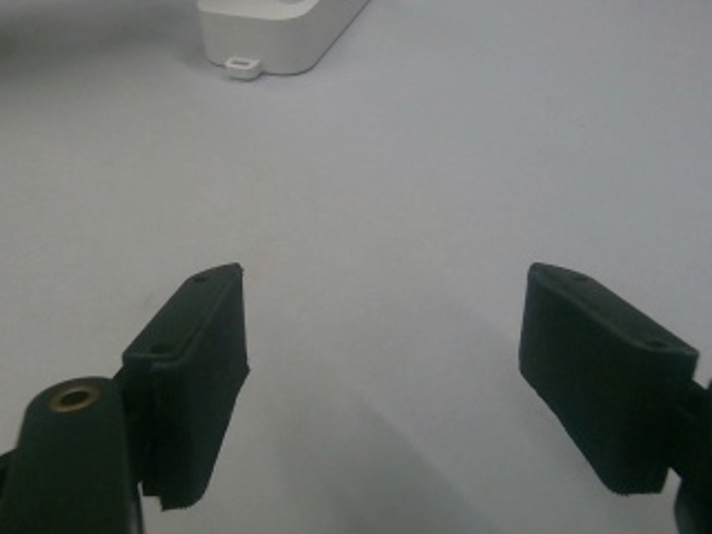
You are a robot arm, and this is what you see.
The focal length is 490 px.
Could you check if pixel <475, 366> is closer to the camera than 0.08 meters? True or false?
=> false
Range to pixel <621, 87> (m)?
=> around 0.262 meters
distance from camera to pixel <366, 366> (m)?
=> around 0.151 meters
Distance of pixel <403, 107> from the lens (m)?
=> around 0.249 meters
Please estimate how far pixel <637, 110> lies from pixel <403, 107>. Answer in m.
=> around 0.117 meters
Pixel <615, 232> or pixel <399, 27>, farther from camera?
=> pixel <399, 27>
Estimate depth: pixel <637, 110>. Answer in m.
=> around 0.248 meters
